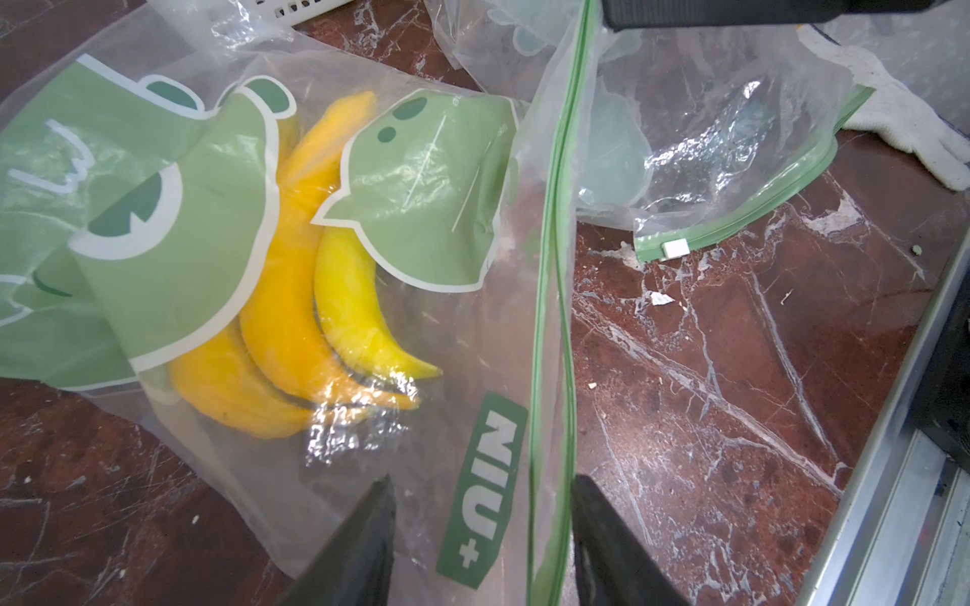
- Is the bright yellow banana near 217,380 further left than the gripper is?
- Yes
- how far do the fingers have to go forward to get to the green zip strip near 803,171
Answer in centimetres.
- To be level with the green zip strip near 803,171, the gripper must still advance 12.8 centimetres.
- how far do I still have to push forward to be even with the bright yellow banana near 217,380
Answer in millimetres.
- Counting only the direction the gripper points, the bright yellow banana near 217,380 is ahead of the jaw tips by 55 millimetres.
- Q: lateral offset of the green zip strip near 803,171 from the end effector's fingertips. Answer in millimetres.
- The left/right gap between the gripper fingers and the green zip strip near 803,171 measures 171 millimetres right.
